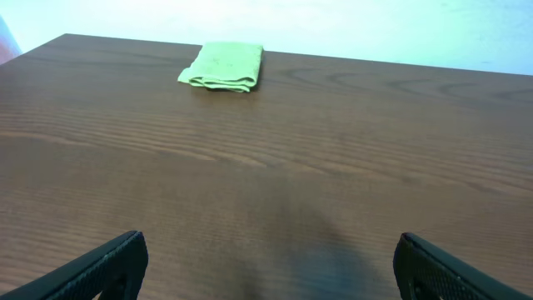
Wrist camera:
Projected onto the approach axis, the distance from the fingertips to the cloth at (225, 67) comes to 407 mm.
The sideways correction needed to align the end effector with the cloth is 75 mm left.
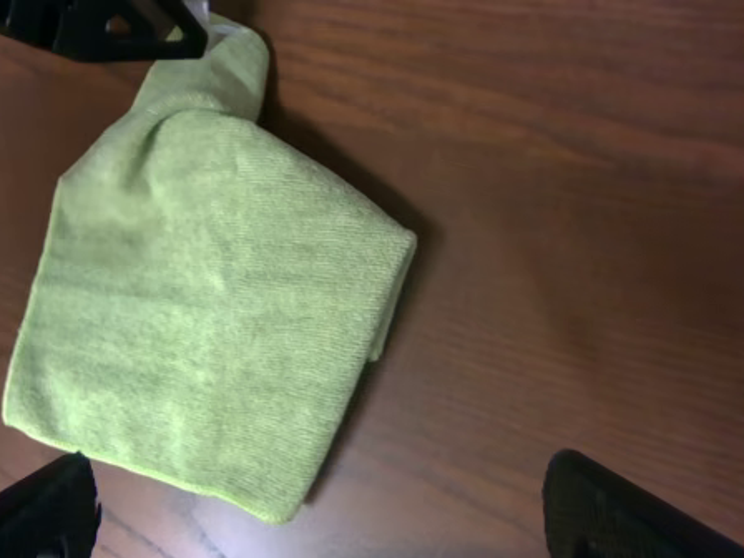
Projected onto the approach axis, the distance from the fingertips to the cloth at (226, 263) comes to 195 mm.
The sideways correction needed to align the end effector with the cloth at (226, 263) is 47 mm left.
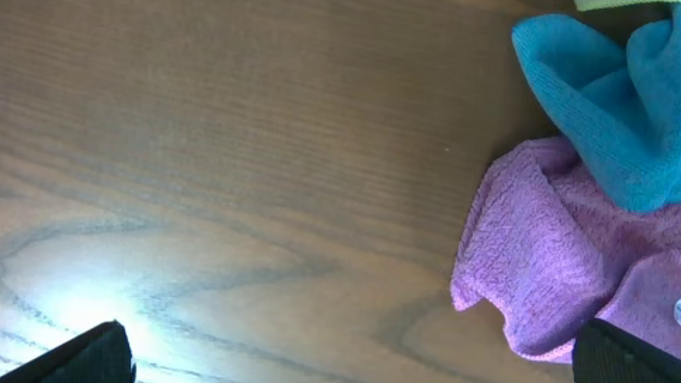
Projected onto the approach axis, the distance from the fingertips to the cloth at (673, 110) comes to 159 mm.
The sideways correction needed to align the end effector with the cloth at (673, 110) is 169 mm right.
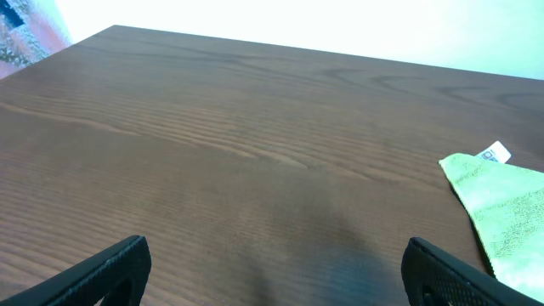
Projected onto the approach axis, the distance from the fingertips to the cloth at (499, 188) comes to 163 mm.
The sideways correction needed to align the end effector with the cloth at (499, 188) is 229 mm right.
